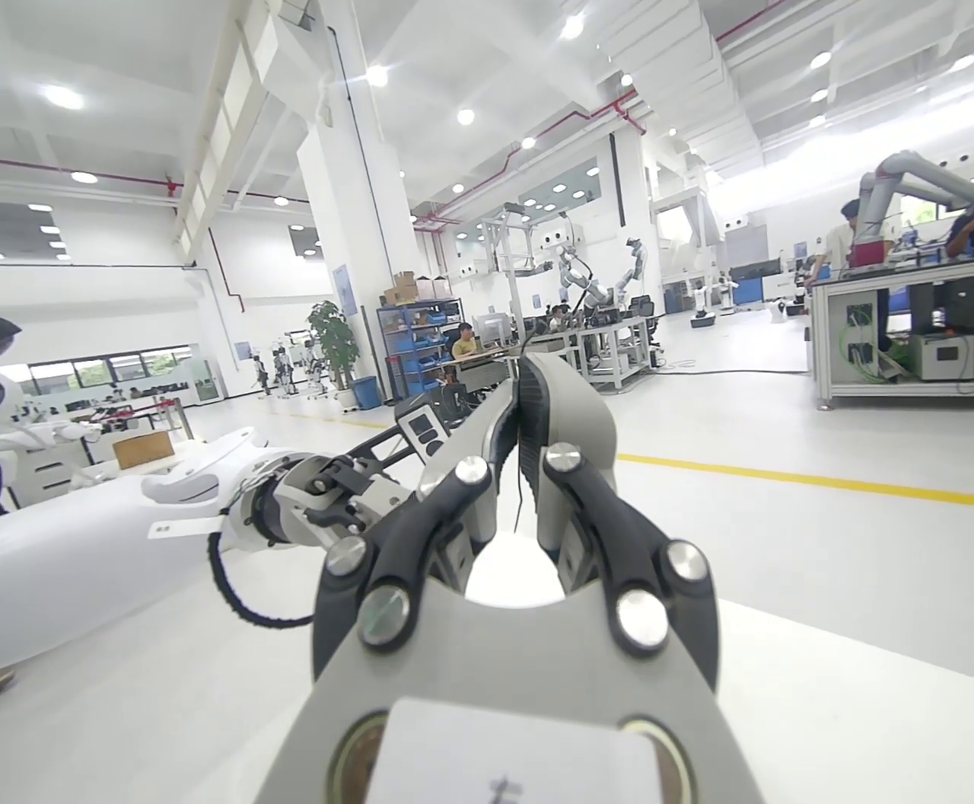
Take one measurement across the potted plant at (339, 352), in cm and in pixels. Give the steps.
Actual size ≈ 136.3 cm
Edges: (320, 302), (352, 383)
Size in pixels = √((352 - 320)² + (383 - 302)²) = 87 px
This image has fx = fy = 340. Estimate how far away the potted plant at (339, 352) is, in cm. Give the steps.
Depth = focal length · actual size / size in pixels = 340 · 136.3 / 87 = 532.7 cm
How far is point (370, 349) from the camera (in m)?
5.222
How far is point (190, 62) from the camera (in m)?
4.740
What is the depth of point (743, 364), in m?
4.015
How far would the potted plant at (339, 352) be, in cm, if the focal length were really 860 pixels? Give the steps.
Depth = focal length · actual size / size in pixels = 860 · 136.3 / 87 = 1347.3 cm
